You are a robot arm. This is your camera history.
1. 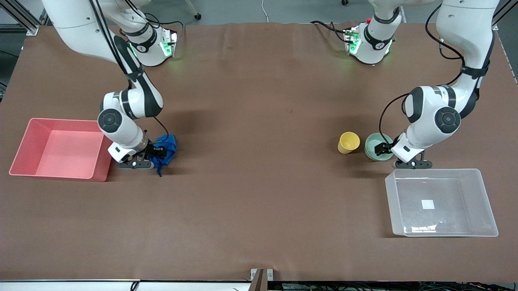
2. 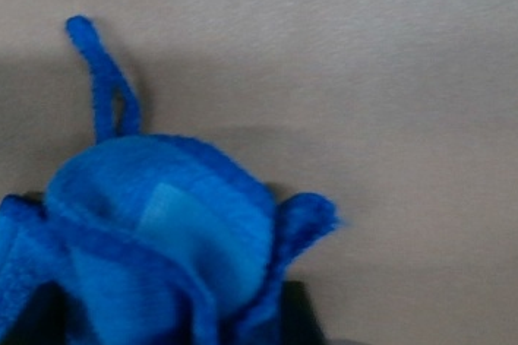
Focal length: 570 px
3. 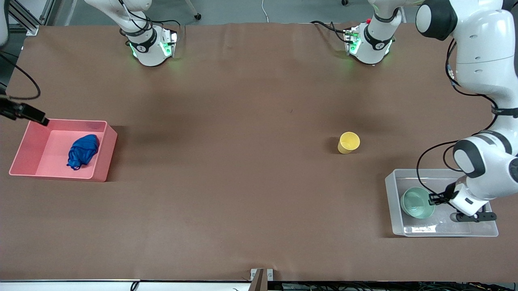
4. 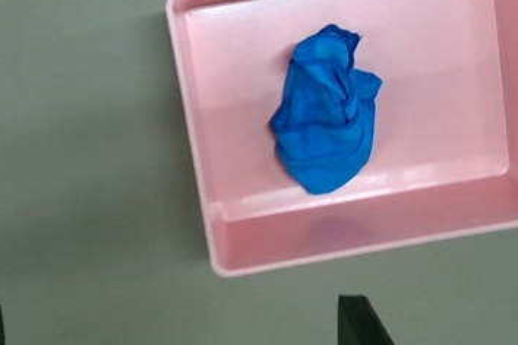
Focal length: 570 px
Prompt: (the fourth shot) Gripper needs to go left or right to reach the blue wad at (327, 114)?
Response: right

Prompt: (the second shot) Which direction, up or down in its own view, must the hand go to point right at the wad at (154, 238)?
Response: up

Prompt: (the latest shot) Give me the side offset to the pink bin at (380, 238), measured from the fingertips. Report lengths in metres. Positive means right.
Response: 0.164

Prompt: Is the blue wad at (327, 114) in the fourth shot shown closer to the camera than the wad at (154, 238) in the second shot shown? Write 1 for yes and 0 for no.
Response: 0

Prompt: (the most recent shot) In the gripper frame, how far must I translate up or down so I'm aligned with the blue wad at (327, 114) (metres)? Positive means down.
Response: -0.005

